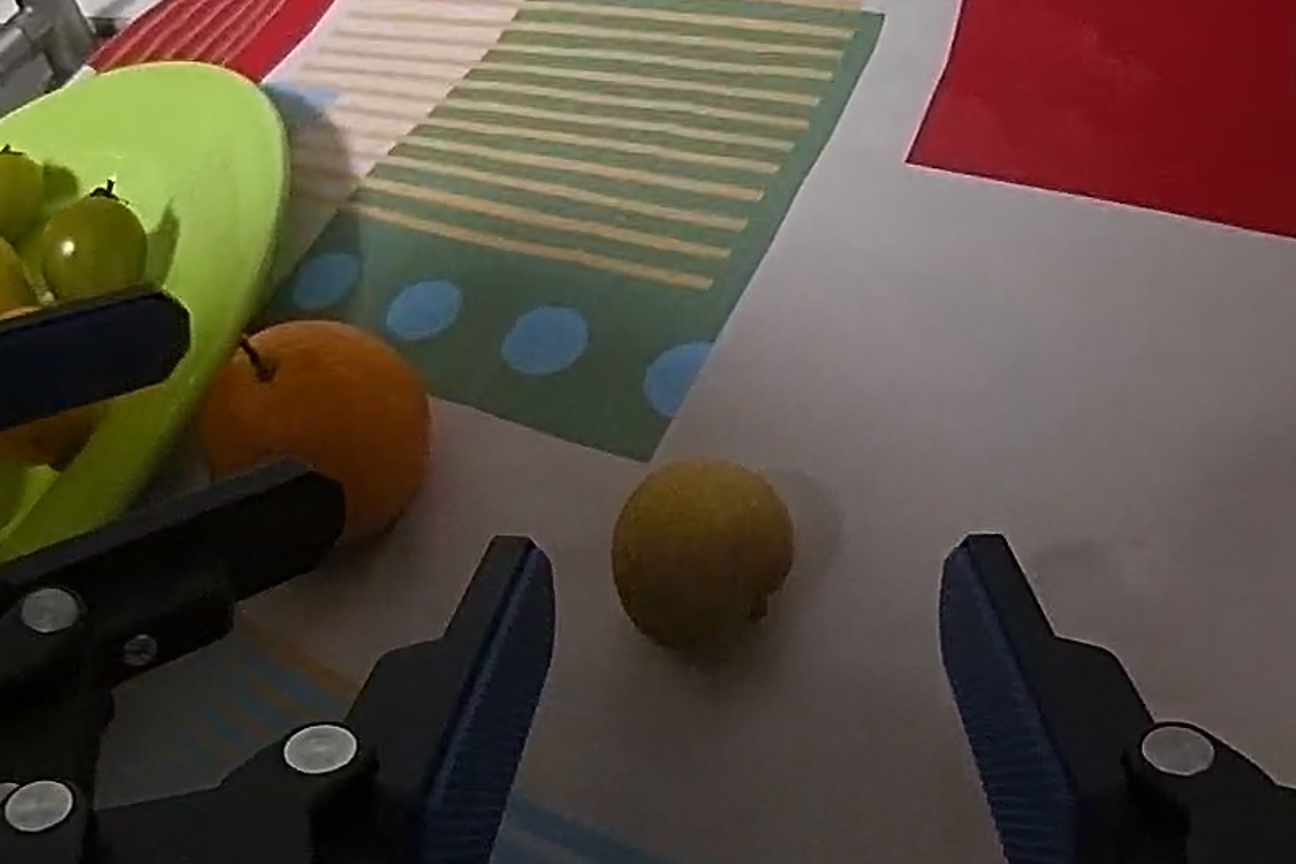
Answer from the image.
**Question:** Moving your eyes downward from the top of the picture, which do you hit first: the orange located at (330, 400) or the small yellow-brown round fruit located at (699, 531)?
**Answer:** the orange

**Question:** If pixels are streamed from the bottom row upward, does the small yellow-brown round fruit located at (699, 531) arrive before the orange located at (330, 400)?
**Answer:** yes

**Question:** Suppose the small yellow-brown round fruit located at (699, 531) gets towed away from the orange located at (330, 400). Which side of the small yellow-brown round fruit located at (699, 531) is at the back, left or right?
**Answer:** left

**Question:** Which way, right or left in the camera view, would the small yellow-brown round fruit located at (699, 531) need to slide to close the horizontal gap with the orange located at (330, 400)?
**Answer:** left

